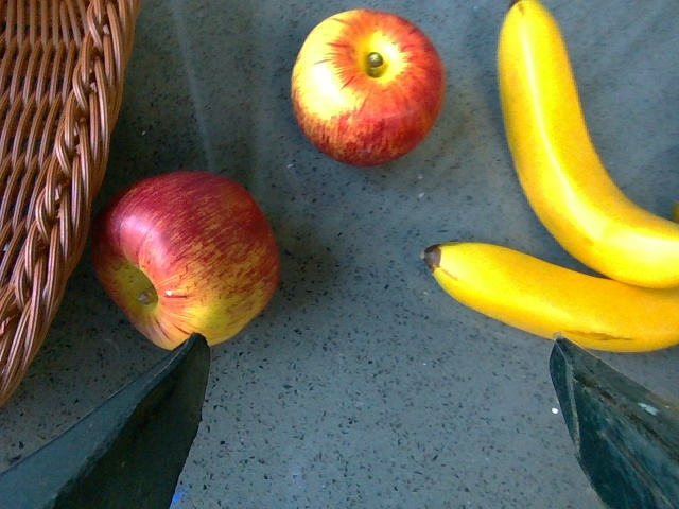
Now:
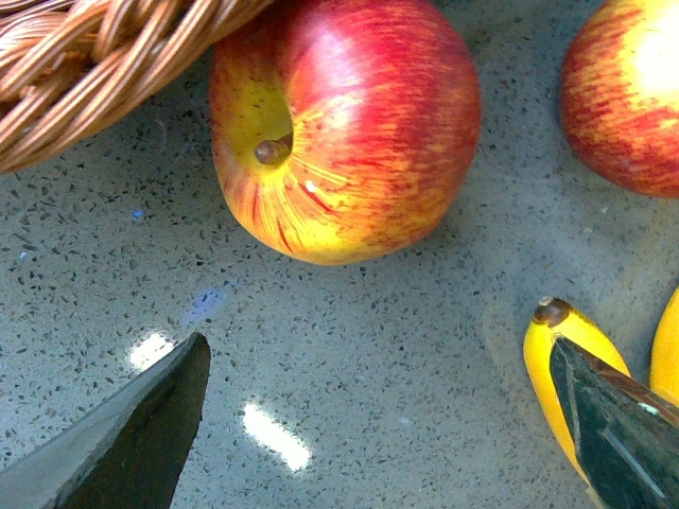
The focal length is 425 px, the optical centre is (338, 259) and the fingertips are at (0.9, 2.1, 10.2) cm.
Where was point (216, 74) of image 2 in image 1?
[102, 282]
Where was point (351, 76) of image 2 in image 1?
[143, 229]
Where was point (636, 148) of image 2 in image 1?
[355, 141]
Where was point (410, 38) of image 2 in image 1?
[161, 194]
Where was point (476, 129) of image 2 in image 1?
[246, 202]
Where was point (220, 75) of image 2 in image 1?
[104, 282]
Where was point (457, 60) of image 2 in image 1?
[198, 184]
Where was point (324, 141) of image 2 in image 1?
[154, 266]
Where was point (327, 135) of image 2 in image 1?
[153, 262]
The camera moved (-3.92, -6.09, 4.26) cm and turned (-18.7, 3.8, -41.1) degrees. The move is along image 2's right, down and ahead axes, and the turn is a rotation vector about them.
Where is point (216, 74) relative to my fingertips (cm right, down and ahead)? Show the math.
In image 1: (102, 282)
Lens distortion: small
With the camera's turn undone = (102, 282) rotated by (18.7, -3.8, 41.1) degrees = (141, -50)
Disparity in y = -50 - 74 = -124 px
Pixels from centre = -50 - 259 = -309 px
Depth = (focal length · move down - pixels from centre · move ahead) / disparity = (425 · (-6.09) - (-309) · 4.26) / (-124) = (-2588.25 - (-1316.34)) / (-124) = -1271.91 / (-124) = 10.3 cm
Right of the camera = (x - centre x) · depth / focal length = (216 - 338) · 10.3 / 425 = -3.0 cm
Down from the camera = (y - centre y) · depth / focal length = (74 - 259) · 10.3 / 425 = -4.5 cm
Offset = (right, down, depth) - fingertips = (-3.0, -4.5, 10.3) - (0.9, 2.1, 10.2) = (-3.9, -6.6, 0.1) cm
Is that point where the fingertips would close? no
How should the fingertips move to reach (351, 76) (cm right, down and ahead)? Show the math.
In image 1: (143, 229)
Lens distortion: small
With the camera's turn undone = (143, 229) rotated by (18.7, -3.8, 41.1) degrees = (214, -69)
Disparity in y = -69 - 76 = -145 px
Pixels from centre = -69 - 259 = -328 px
Depth = (focal length · move down - pixels from centre · move ahead) / disparity = (425 · (-6.09) - (-328) · 4.26) / (-145) = (-2588.25 - (-1397.28)) / (-145) = -1190.97 / (-145) = 8.2 cm
Right of the camera = (x - centre x) · depth / focal length = (351 - 338) · 8.2 / 425 = 0.3 cm
Down from the camera = (y - centre y) · depth / focal length = (76 - 259) · 8.2 / 425 = -3.5 cm
Offset = (right, down, depth) - fingertips = (0.3, -3.5, 8.2) - (0.9, 2.1, 10.2) = (-0.6, -5.6, -2.0) cm
Is that point where the fingertips would close? no
